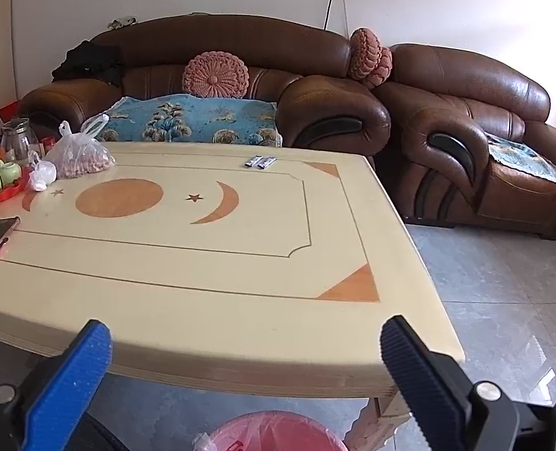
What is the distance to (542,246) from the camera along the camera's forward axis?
1.595 metres

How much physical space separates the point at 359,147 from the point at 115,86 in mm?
1426

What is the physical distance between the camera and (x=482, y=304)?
117.1 cm

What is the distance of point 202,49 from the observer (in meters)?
1.769

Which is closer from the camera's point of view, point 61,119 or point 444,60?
point 61,119

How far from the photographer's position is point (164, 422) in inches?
28.47

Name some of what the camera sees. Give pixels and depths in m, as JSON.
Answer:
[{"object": "plastic bag", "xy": [78, 157], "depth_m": 0.796}, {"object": "cream table", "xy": [193, 260], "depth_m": 0.555}]

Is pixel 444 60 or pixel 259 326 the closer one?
pixel 259 326

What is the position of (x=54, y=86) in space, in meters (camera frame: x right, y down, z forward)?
(-1.176, -0.757, 1.440)

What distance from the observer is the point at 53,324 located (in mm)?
394

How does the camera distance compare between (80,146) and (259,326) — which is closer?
(259,326)

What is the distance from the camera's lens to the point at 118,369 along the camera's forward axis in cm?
41.3

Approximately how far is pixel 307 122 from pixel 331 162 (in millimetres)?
475

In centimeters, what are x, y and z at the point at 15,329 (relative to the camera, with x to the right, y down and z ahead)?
(-39.8, 16.1, 39.6)

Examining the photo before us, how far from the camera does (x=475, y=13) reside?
1761 mm

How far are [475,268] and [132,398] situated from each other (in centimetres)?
144.7

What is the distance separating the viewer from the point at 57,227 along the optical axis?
0.596m

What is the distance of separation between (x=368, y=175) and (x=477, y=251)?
0.963 m
